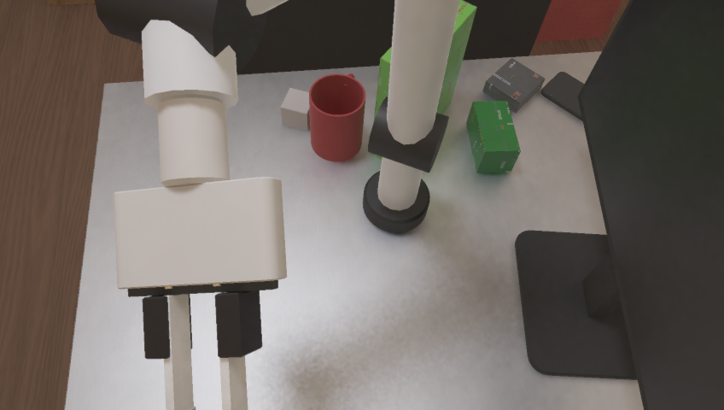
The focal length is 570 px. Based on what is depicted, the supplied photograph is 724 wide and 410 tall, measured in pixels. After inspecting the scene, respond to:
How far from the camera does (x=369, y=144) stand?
734 mm

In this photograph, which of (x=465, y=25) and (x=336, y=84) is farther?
(x=336, y=84)

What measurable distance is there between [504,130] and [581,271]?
0.814ft

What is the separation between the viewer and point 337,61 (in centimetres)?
152.1

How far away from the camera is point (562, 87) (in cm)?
104.2

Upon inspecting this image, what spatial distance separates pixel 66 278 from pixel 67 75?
0.867 meters

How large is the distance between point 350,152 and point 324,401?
0.388m

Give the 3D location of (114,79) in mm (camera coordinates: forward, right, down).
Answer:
(2191, -944, -478)

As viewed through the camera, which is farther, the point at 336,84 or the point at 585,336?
the point at 336,84

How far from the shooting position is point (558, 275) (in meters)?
0.840

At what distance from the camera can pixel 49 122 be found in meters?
2.069

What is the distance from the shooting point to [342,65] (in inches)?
60.40

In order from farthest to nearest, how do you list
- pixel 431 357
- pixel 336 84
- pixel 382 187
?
pixel 336 84, pixel 382 187, pixel 431 357

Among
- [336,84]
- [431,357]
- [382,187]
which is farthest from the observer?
[336,84]

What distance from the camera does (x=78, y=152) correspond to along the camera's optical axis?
200.7 centimetres

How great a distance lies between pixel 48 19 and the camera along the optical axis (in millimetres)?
2344

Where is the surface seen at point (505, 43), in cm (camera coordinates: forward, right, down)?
(154.8, 38.6, -43.7)

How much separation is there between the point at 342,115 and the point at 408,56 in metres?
0.287

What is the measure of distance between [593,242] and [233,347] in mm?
680

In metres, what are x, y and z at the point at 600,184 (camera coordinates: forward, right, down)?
(0.770, 0.321, -0.027)

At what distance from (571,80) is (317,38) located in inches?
26.03

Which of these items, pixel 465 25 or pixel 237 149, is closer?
pixel 465 25

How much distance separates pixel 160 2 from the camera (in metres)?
0.348
